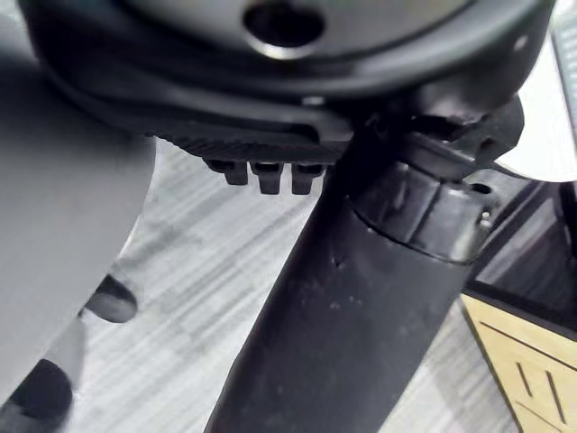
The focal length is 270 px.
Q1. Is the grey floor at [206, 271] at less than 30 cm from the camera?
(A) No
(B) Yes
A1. (A) No

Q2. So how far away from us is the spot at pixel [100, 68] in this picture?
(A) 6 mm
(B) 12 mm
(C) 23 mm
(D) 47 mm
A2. (D) 47 mm

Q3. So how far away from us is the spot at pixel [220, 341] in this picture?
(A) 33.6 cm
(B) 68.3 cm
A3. (B) 68.3 cm

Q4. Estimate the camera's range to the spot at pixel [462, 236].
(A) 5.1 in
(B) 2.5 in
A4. (B) 2.5 in

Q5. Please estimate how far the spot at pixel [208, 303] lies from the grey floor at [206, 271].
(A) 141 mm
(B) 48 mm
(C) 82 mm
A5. (C) 82 mm

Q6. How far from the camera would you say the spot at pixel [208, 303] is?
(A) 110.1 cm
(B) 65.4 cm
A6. (B) 65.4 cm

